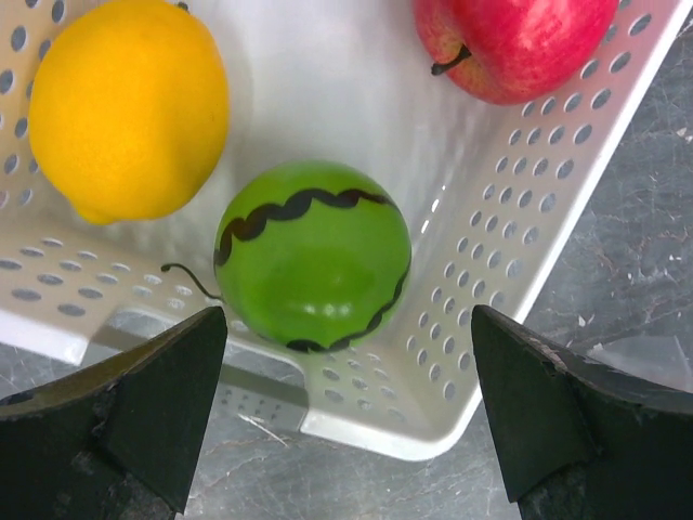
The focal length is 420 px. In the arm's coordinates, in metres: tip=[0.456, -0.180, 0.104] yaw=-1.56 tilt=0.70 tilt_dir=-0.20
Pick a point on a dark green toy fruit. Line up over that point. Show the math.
Dark green toy fruit: at (314, 248)
Where the gripper would land: (344, 310)
Error right in the picture ~ -0.011 m
Error up in the picture ~ 0.022 m
Picture right, in the arm's axes = (cos(yaw), sin(yaw)) = (cos(-1.56), sin(-1.56)) = (0.011, -1.000)
Picture up, in the arm's axes = (-sin(yaw), cos(yaw)) = (1.000, 0.011)
Move = error right * picture right + error up * picture up = -0.011 * (0.011, -1.000) + 0.022 * (1.000, 0.011) = (0.022, 0.011) m
Goal = tip + move = (0.456, -0.180) + (0.022, 0.011) = (0.478, -0.169) m
Distance to move = sqrt(0.022**2 + 0.011**2) = 0.025 m
Lined up already (within 0.02 m)? 0.025 >= 0.02, so no
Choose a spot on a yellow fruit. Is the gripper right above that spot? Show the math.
Yellow fruit: at (128, 108)
Where the gripper would land: (344, 310)
Error right in the picture ~ -0.069 m
Error up in the picture ~ 0.070 m
Picture right, in the arm's axes = (cos(yaw), sin(yaw)) = (cos(-1.56), sin(-1.56)) = (0.011, -1.000)
Picture up, in the arm's axes = (-sin(yaw), cos(yaw)) = (1.000, 0.011)
Move = error right * picture right + error up * picture up = -0.069 * (0.011, -1.000) + 0.070 * (1.000, 0.011) = (0.069, 0.070) m
Goal = tip + move = (0.456, -0.180) + (0.069, 0.070) = (0.525, -0.110) m
Distance to move = sqrt(0.069**2 + 0.070**2) = 0.098 m
Lined up (within 0.02 m)? 0.098 >= 0.02, so no
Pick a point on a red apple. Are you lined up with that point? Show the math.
Red apple: at (509, 51)
Where the gripper would land: (344, 310)
Error right in the picture ~ 0.066 m
Error up in the picture ~ 0.093 m
Picture right, in the arm's axes = (cos(yaw), sin(yaw)) = (cos(-1.56), sin(-1.56)) = (0.011, -1.000)
Picture up, in the arm's axes = (-sin(yaw), cos(yaw)) = (1.000, 0.011)
Move = error right * picture right + error up * picture up = 0.066 * (0.011, -1.000) + 0.093 * (1.000, 0.011) = (0.094, -0.065) m
Goal = tip + move = (0.456, -0.180) + (0.094, -0.065) = (0.550, -0.245) m
Distance to move = sqrt(0.094**2 + (-0.065)**2) = 0.114 m
Lined up (within 0.02 m)? 0.114 >= 0.02, so no
